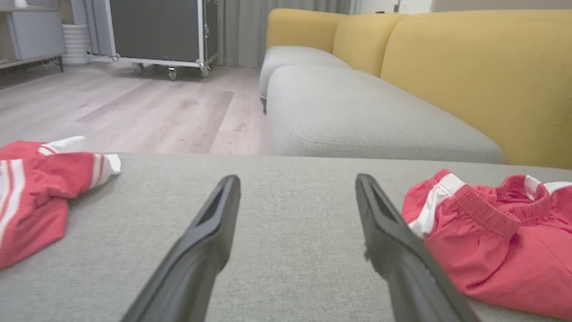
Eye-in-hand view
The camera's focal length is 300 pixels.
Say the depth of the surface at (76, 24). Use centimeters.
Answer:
278.1
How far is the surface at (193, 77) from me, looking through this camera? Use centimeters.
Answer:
270.4
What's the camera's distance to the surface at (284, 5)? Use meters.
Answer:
3.328
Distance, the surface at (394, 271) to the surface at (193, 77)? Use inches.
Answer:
113.3
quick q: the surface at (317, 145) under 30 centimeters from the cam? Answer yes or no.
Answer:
no
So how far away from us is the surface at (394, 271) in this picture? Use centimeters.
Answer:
7.5
